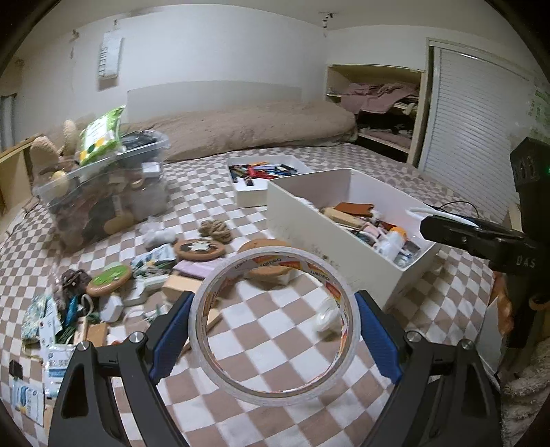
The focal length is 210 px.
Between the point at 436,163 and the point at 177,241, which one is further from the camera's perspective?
the point at 436,163

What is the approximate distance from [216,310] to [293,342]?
114 millimetres

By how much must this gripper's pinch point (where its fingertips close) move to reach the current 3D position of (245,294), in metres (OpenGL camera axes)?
(-0.042, -0.055, -0.187)

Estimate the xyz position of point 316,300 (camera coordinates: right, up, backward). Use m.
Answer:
(0.068, -0.099, -0.312)

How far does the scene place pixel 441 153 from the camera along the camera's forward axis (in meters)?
0.81

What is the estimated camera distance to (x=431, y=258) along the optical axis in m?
0.30

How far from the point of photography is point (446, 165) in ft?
2.64

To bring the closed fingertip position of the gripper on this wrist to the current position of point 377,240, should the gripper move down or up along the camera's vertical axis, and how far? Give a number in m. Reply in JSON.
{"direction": "up", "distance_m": 0.027}

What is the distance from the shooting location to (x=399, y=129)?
1101 mm

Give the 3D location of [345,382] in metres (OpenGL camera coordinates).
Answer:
(0.087, -0.176, -0.199)

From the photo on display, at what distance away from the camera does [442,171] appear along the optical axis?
841 millimetres

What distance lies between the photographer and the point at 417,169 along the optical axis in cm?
94.3

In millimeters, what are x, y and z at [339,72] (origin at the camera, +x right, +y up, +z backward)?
(530, 1311, -1259)

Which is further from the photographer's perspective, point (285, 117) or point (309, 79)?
point (309, 79)

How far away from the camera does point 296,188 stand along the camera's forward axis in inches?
18.15

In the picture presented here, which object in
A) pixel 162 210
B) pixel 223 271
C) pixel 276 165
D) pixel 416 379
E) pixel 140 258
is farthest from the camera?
pixel 276 165

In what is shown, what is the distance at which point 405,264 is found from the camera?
0.34 metres

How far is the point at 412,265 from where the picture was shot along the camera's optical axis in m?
0.21

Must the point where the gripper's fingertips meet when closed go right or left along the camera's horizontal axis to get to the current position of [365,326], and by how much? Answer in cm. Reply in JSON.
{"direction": "right", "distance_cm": 4.6}

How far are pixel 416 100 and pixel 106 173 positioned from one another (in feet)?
4.78

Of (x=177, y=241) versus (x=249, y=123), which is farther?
(x=249, y=123)

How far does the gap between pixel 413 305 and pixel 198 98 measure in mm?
1348

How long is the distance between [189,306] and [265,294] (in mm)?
228

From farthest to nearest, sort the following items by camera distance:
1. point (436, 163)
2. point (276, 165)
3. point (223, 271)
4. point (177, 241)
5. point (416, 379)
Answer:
point (436, 163) > point (276, 165) > point (177, 241) > point (223, 271) > point (416, 379)

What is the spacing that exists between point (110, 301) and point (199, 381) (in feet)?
0.59

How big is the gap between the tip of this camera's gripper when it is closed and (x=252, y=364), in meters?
0.15

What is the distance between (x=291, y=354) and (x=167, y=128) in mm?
1059
